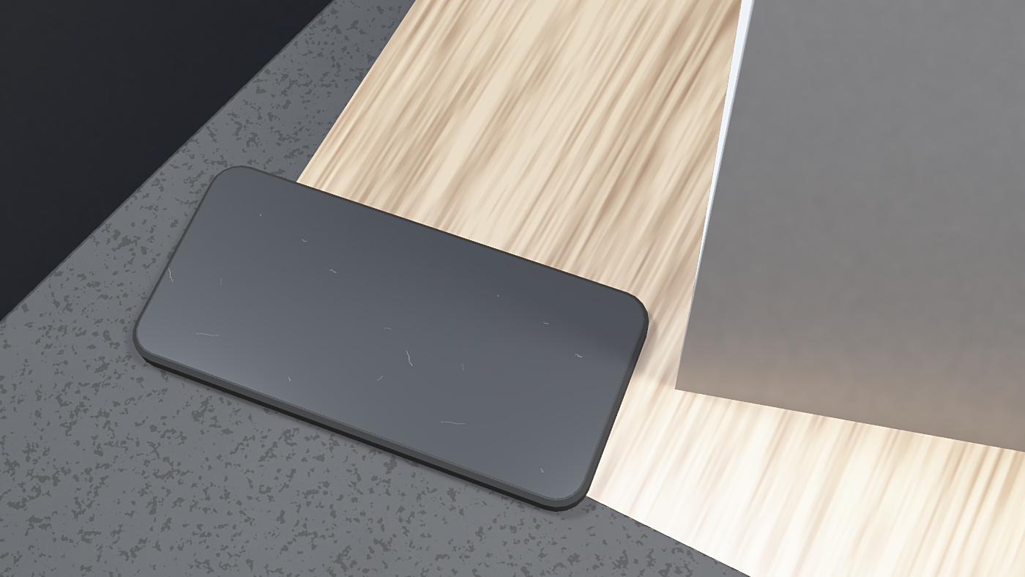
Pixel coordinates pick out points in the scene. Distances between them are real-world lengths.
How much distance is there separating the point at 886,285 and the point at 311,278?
0.181 meters

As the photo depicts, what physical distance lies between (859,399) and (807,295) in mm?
67

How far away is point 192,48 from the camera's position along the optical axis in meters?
1.071

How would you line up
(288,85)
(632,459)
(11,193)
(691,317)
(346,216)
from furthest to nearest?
(11,193), (288,85), (346,216), (632,459), (691,317)

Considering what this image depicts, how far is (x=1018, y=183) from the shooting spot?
0.277 m

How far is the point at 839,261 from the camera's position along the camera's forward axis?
0.323 m

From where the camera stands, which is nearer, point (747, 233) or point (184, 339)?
point (747, 233)

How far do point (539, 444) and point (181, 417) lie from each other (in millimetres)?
109

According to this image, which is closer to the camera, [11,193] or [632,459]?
[632,459]

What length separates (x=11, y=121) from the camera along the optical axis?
95.2cm

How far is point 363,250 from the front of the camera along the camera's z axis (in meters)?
0.432

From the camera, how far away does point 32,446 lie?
0.419m

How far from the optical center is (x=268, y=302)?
42.6 cm

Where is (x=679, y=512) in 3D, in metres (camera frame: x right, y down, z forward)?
(0.048, 0.065, 0.403)

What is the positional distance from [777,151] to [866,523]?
0.156 meters

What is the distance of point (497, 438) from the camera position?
1.329 feet

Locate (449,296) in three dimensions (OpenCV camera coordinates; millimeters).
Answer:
(-19, 3, 424)
